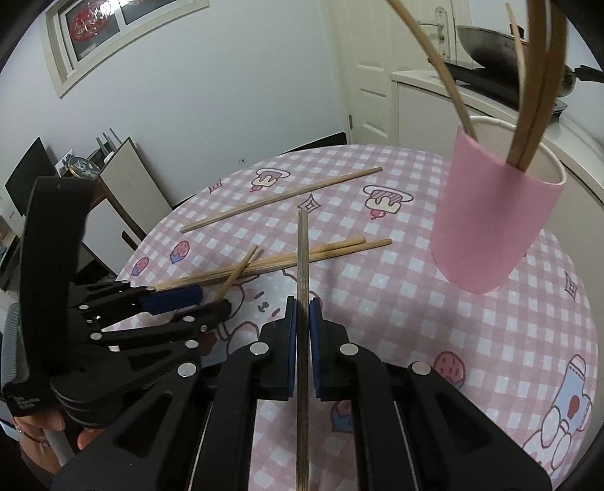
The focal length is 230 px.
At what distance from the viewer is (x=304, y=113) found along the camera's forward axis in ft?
4.62

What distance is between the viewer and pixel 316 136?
156.4 centimetres

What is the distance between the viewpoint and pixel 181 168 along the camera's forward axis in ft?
4.35

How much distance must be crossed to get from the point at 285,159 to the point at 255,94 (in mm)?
1225

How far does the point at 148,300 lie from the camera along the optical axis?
0.471ft

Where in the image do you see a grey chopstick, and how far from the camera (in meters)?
(302,264), 0.133 meters

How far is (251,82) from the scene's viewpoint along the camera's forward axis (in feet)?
3.71

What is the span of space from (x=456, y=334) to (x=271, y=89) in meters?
1.53

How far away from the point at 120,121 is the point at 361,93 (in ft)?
4.87

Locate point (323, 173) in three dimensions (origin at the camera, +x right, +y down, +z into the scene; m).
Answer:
(0.028, -0.088, 0.275)

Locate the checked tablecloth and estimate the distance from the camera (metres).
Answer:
[396, 321], 0.147 metres

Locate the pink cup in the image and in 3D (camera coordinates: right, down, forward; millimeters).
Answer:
(490,226), at (108, -11, 99)

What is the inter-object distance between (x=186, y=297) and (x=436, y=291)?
19.9cm

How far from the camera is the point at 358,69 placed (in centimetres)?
106.4

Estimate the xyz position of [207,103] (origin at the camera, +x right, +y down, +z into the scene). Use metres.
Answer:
(-0.557, -0.848, 1.122)

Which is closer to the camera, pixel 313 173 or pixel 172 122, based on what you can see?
pixel 313 173

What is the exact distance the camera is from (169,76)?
0.90 metres

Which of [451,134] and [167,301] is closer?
[167,301]

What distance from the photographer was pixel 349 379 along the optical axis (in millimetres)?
67

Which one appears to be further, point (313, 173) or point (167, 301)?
point (313, 173)
